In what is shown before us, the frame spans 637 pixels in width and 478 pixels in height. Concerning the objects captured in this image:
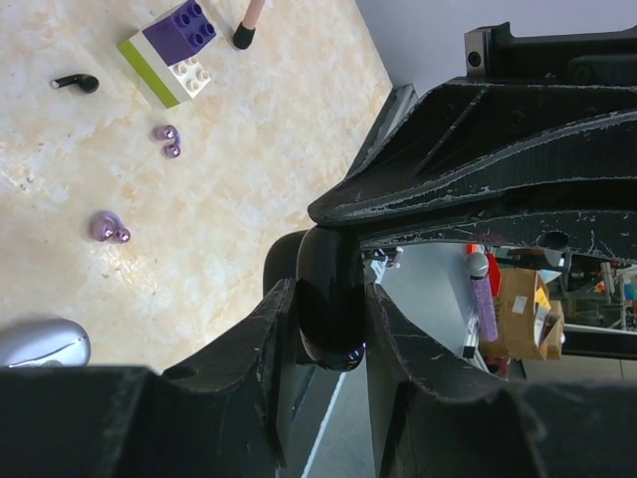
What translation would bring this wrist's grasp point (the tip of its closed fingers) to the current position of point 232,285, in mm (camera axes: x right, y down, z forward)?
(-94, 29, 303)

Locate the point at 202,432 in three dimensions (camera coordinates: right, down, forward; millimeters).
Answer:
(-13, 22, 50)

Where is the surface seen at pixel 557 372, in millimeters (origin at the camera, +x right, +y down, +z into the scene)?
(2455, 1373, 4315)

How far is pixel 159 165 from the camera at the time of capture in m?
0.392

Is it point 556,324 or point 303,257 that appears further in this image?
point 556,324

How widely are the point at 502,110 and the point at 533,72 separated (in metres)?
0.028

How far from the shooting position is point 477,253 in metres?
0.981

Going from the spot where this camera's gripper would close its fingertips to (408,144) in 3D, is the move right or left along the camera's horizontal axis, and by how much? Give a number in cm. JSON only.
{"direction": "right", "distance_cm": 3.1}

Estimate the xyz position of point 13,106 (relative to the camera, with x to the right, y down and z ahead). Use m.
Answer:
(-0.214, -0.093, 0.304)

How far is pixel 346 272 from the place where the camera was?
14.1cm

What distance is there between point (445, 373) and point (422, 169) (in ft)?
0.287

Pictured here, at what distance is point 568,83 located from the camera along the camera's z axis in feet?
0.454

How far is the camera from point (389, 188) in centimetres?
14.6

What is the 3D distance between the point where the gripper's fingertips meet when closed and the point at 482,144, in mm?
75

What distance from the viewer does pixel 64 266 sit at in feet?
1.064

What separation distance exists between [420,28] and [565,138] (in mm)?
718

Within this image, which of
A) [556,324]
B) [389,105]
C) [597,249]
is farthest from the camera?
[556,324]

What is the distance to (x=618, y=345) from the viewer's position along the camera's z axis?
3.958 metres

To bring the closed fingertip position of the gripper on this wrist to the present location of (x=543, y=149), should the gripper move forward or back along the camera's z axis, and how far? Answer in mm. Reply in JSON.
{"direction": "back", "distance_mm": 24}

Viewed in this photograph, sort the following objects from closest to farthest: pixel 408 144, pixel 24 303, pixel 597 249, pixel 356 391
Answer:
pixel 597 249, pixel 408 144, pixel 24 303, pixel 356 391

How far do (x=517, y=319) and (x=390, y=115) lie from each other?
2.621 meters

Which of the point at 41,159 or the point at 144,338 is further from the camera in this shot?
the point at 144,338

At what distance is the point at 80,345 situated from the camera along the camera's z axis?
1.000 ft

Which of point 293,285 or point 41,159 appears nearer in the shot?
point 293,285

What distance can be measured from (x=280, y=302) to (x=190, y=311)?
31.3 centimetres

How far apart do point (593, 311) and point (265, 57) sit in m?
5.238

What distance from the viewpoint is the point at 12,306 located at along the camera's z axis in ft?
0.972
